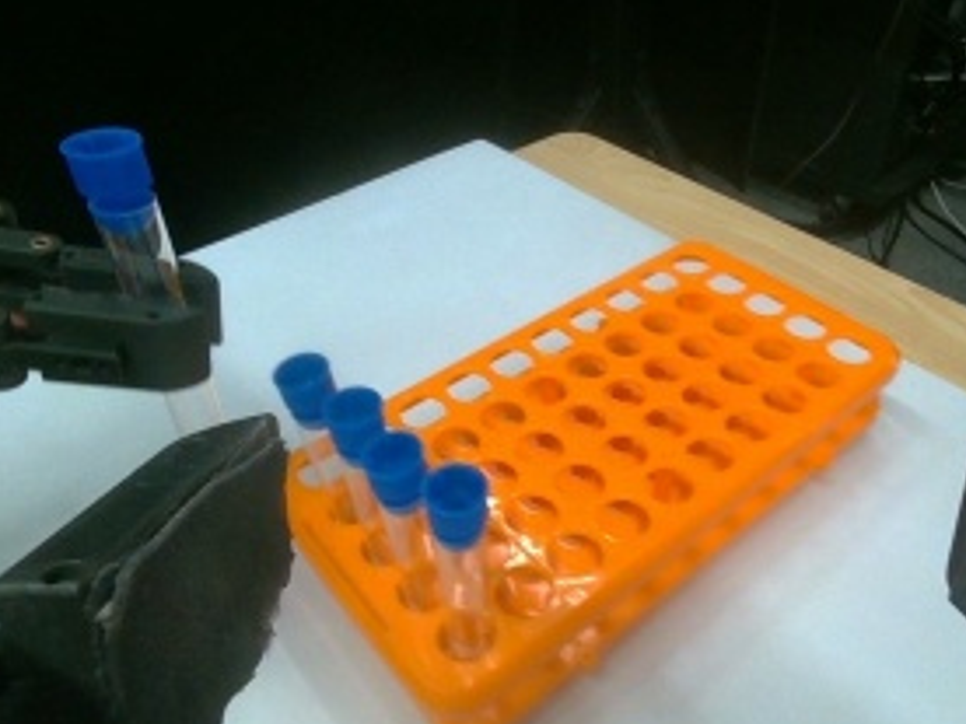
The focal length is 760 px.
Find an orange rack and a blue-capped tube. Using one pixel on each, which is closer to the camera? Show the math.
Orange rack: at (642, 417), depth ≈ 29.6 cm
Blue-capped tube: at (456, 480), depth ≈ 18.6 cm
Depths: 18.6 < 29.6
Answer: blue-capped tube
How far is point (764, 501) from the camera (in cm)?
30.2
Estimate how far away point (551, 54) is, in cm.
147.7
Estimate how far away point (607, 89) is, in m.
1.512
